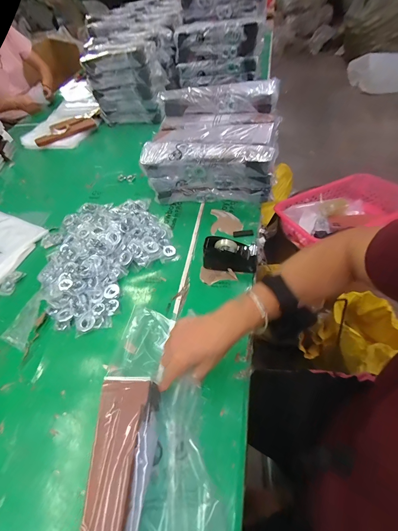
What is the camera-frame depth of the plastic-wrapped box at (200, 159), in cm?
63.8
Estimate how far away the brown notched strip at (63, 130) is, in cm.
104.4
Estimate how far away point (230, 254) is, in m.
0.532
